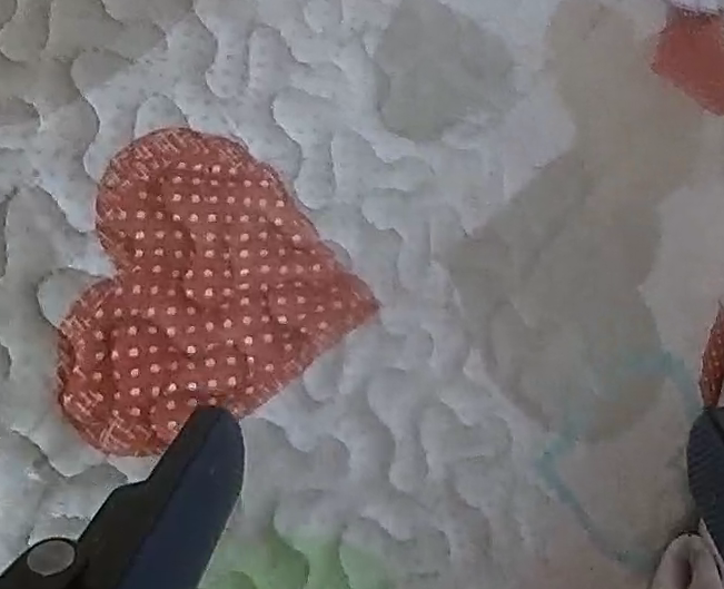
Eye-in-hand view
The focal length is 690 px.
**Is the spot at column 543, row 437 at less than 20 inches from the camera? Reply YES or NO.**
YES

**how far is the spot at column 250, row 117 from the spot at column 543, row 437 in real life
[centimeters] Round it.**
15 centimeters

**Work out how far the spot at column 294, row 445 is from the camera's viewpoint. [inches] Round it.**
7 inches

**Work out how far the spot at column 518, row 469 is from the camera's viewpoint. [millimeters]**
228 millimeters

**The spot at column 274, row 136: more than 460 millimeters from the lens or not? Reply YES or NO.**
NO

